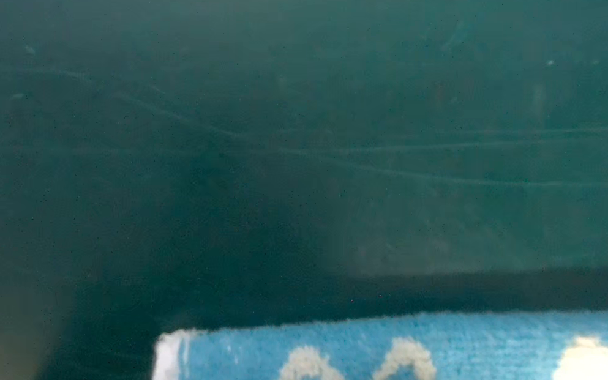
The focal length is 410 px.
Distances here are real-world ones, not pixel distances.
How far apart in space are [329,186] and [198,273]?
36 millimetres

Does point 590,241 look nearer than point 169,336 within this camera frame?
No

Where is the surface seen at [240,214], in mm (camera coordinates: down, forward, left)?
(5, 93, 15)

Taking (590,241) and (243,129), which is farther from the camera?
(590,241)

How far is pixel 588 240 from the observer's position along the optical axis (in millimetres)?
114

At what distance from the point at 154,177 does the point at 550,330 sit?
0.317 feet

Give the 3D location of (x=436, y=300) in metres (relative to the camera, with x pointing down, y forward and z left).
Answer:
(0.024, 0.107, -0.030)

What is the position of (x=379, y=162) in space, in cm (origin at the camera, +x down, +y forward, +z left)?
(-0.6, 10.0, -1.6)

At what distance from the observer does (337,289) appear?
101 millimetres

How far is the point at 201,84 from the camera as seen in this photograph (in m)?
0.09

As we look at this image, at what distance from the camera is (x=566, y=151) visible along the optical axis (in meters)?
0.11

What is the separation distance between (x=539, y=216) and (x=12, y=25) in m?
0.13

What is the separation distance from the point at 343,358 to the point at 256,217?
3.4cm

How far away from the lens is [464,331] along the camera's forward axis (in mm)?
103

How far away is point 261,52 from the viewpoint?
90 millimetres

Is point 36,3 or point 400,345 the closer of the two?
point 36,3

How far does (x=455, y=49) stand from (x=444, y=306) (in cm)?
5.6

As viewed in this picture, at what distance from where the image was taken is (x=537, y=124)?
10.8cm

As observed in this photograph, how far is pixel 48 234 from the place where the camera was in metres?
0.08

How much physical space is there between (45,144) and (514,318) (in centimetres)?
11.5

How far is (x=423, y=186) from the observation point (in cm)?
10.3
